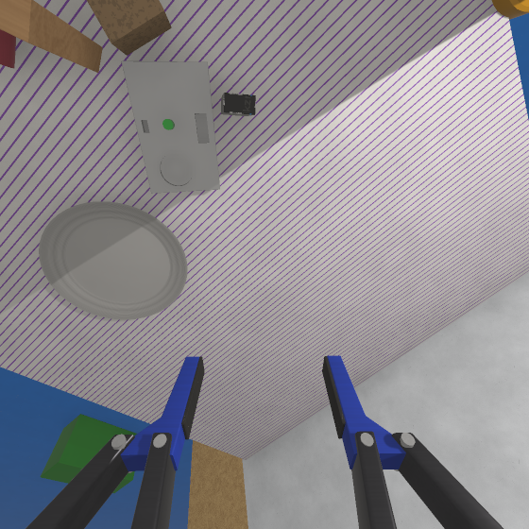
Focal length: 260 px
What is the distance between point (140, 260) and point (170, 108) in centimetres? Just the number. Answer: 19.0
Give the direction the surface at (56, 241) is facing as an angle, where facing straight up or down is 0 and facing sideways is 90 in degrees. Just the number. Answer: 22
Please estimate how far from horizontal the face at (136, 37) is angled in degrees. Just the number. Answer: 90
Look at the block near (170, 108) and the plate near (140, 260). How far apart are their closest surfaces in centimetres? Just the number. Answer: 2.7
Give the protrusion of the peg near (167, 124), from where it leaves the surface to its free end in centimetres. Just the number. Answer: 1.4
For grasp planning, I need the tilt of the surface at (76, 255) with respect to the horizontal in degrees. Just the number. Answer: 0
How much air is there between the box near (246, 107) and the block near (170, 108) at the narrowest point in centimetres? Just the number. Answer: 0.9
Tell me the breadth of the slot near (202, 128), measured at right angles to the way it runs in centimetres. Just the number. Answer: 1.2
